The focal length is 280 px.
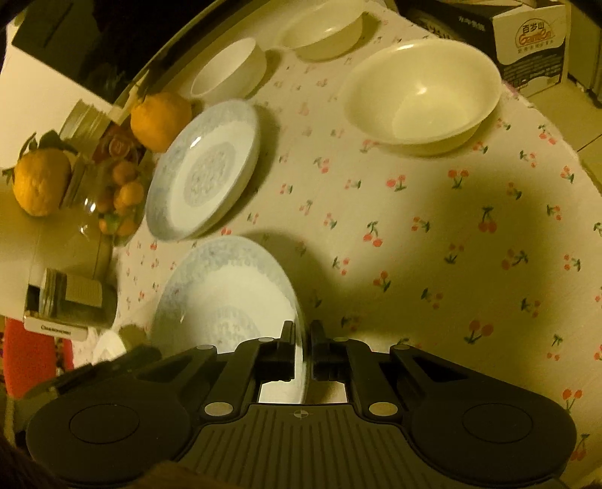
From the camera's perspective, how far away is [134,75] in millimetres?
280

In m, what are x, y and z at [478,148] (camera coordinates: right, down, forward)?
(0.120, -0.075, 0.151)

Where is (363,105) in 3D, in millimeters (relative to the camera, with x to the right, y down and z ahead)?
(45, -112, 179)

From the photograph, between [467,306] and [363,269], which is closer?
[467,306]

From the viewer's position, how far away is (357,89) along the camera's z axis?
0.580 ft

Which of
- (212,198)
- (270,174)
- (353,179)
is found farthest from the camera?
(212,198)

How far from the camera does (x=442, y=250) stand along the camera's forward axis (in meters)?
0.152

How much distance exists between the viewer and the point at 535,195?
0.124m

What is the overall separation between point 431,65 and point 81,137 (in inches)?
18.13

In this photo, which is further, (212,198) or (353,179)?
(212,198)

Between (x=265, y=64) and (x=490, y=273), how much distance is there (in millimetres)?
330

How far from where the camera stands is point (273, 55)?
32.1cm

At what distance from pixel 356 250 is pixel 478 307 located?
86mm

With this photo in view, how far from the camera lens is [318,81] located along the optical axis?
0.828ft

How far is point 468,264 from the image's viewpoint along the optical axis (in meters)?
0.141

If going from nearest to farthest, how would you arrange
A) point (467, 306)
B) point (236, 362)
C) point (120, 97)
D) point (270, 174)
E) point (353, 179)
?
point (236, 362) < point (467, 306) < point (353, 179) < point (270, 174) < point (120, 97)

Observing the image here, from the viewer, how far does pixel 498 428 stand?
0.041 m

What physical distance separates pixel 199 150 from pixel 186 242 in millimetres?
120

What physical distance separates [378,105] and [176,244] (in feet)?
0.800

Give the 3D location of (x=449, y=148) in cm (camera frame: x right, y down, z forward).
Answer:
(9.2, -6.9, 14.8)

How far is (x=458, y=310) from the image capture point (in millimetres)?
137

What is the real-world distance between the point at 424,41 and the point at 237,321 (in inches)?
9.87

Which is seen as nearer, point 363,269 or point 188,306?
point 363,269
